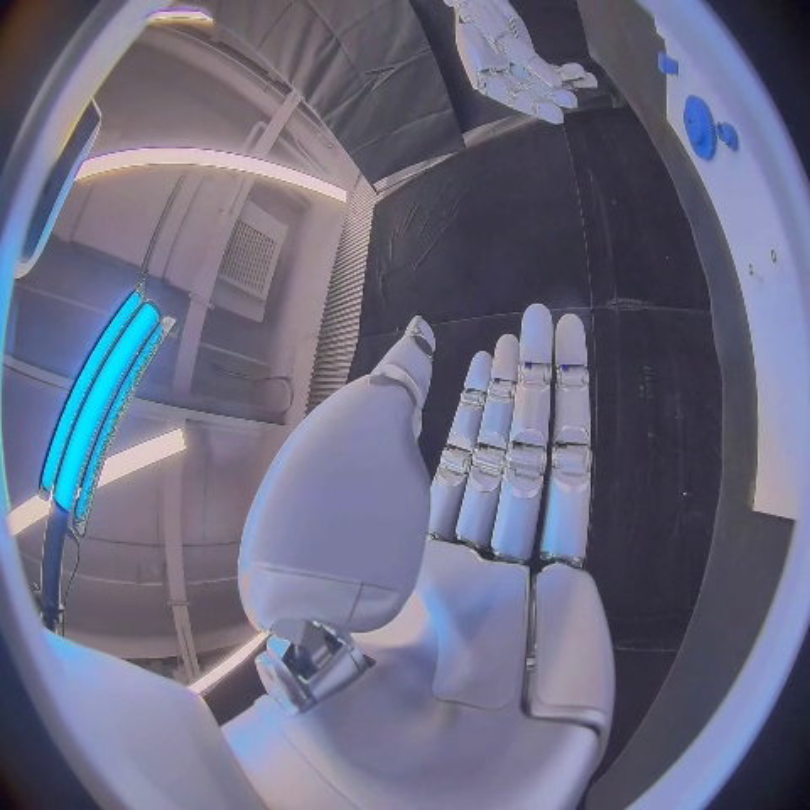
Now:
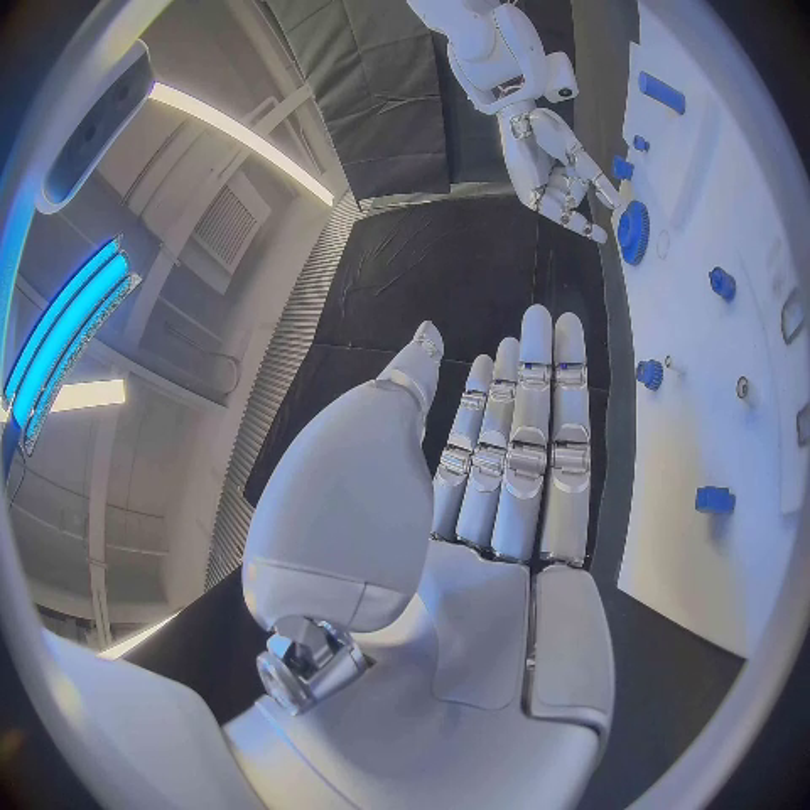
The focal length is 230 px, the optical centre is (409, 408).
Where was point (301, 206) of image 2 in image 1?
[316, 213]
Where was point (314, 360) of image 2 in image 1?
[364, 354]
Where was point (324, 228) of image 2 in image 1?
[345, 225]
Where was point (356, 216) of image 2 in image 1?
[374, 200]
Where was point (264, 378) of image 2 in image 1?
[317, 387]
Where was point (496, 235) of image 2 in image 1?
[526, 170]
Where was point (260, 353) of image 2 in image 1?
[308, 364]
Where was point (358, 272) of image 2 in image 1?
[390, 254]
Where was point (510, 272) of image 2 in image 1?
[551, 204]
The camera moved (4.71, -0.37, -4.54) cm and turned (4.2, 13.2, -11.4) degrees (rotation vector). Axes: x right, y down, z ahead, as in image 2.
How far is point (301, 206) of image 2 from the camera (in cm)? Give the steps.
In image 1: (316, 213)
Lens distortion: too large to triangulate
Depth by eye ≈ 180.3 cm
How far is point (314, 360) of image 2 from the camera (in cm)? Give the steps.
In image 1: (364, 354)
Lens distortion: too large to triangulate
Depth by eye ≈ 112.5 cm
